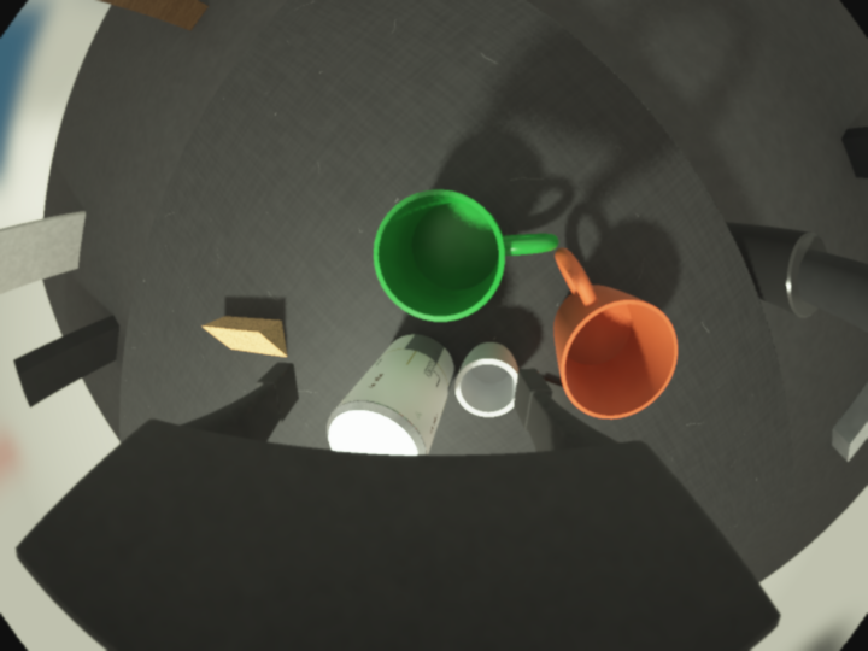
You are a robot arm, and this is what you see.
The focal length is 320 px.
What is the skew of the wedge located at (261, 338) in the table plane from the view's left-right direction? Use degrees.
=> 0
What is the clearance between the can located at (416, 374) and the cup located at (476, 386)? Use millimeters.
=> 7
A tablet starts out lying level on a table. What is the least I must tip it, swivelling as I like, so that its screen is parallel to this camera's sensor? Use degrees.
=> 22
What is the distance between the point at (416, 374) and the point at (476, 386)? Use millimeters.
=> 79
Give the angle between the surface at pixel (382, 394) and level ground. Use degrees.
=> 90
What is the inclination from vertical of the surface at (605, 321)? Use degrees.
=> 90
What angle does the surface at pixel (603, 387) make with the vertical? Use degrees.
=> 5
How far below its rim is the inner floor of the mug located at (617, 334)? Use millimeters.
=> 72
